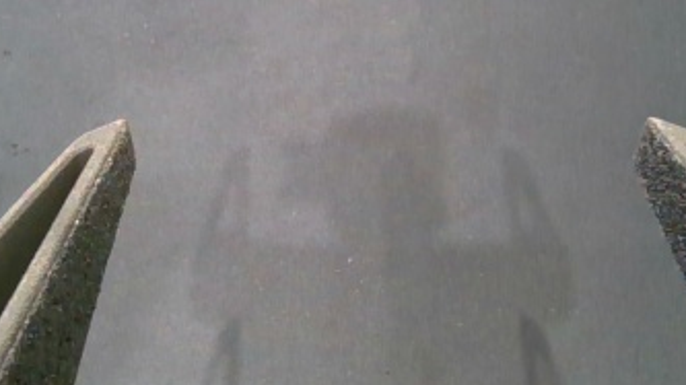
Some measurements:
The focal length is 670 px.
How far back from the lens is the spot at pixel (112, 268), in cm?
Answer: 23.3 centimetres
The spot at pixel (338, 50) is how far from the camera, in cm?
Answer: 26.6 centimetres
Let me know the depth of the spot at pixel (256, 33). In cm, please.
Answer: 26.9 centimetres
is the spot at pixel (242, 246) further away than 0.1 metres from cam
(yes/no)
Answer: yes
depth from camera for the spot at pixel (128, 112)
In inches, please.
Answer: 10.1 inches
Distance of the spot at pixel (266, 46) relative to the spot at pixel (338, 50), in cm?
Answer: 2.9 centimetres
